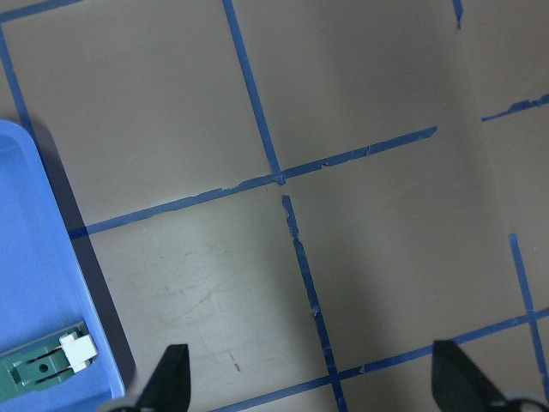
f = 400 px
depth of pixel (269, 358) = 45 centimetres
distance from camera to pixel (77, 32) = 42 centimetres
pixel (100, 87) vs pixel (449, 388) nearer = pixel (449, 388)
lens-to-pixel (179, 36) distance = 42 centimetres
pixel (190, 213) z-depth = 43 centimetres
